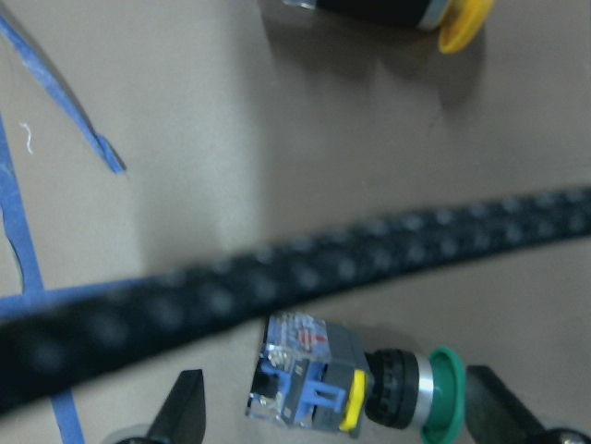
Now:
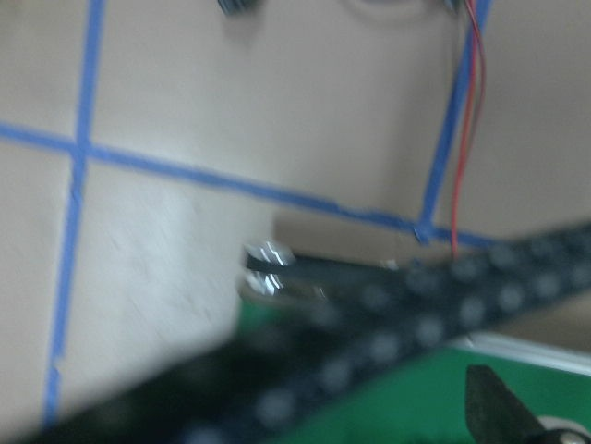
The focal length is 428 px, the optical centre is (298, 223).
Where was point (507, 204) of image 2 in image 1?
out of view
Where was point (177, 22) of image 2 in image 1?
out of view
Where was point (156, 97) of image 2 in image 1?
out of view
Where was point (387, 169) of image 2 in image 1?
out of view
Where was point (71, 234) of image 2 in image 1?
out of view
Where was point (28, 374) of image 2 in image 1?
out of view
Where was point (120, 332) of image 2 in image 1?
out of view
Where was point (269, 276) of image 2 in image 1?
out of view
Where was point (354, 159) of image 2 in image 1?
out of view
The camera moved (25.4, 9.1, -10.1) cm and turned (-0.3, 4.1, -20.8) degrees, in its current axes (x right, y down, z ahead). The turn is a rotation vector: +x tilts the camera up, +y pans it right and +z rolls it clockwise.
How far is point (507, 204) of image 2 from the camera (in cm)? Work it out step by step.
Same point in image 1: out of view, so can't triangulate
Estimated depth ≈ 30.0 cm
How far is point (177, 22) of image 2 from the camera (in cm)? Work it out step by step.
Same point in image 1: out of view, so can't triangulate
Estimated depth ≈ 27.4 cm
